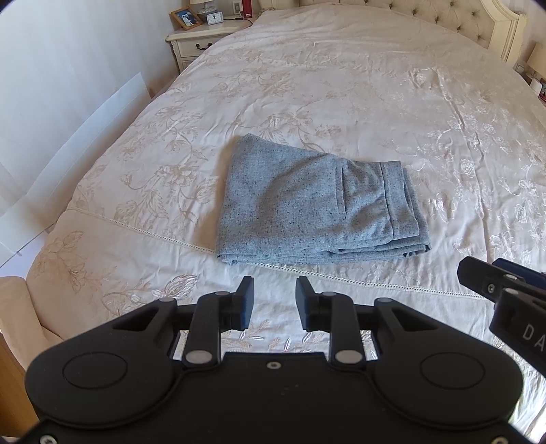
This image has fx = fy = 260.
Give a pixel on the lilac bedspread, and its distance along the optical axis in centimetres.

no lilac bedspread in this image

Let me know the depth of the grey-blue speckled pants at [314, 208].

approximately 36.4 cm

